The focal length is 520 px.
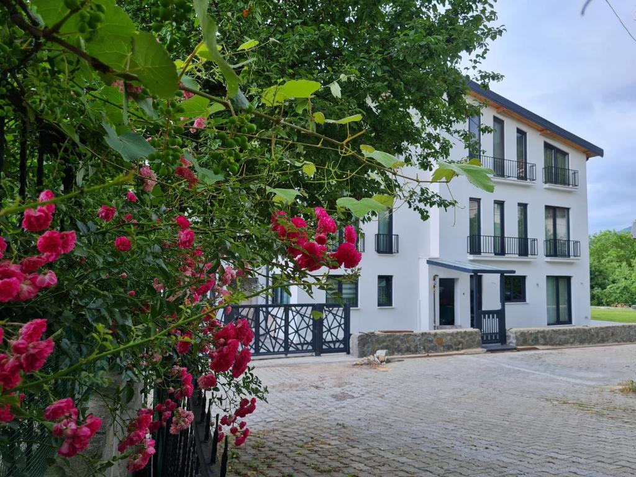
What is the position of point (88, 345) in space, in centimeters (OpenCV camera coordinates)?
(-71, 33, 161)

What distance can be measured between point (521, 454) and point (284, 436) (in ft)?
9.47

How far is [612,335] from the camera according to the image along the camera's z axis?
64.4 feet

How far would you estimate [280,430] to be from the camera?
23.2 ft

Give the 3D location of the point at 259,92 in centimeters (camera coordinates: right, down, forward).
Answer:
(-27, -67, 241)

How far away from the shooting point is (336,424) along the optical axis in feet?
24.5

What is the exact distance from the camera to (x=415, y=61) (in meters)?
6.03

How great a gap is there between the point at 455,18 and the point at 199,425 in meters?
6.15

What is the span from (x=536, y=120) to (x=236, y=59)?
21613mm

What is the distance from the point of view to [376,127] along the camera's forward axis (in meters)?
6.42

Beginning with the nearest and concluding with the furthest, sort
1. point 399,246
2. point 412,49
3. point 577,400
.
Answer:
point 412,49, point 577,400, point 399,246

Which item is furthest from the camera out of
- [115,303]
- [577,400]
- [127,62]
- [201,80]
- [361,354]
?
[361,354]

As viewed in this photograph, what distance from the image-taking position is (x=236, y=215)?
1874 millimetres

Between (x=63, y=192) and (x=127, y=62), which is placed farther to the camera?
(x=63, y=192)

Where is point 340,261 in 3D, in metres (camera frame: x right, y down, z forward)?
(0.08, 0.08, 1.85)

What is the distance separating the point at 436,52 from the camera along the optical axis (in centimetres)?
613

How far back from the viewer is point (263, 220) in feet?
7.20

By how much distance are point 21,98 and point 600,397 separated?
36.5 feet

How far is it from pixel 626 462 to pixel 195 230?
237 inches

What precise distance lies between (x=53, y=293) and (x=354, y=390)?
9233mm

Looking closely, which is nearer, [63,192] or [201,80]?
[63,192]

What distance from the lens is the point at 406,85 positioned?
643 centimetres

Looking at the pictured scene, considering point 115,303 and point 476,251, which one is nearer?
point 115,303
